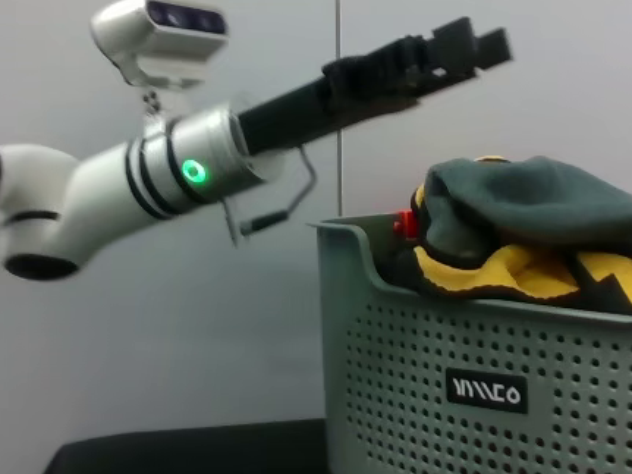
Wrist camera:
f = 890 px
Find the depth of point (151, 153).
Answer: 51.1 cm
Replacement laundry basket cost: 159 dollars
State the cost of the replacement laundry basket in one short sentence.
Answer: The replacement laundry basket costs 159 dollars.
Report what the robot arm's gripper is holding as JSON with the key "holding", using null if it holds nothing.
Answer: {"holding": null}
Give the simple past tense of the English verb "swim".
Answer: Swam
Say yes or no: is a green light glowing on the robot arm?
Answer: Yes, it is glowing green.
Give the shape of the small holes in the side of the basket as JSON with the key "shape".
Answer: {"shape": "round"}
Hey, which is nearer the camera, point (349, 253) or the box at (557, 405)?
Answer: the box at (557, 405)
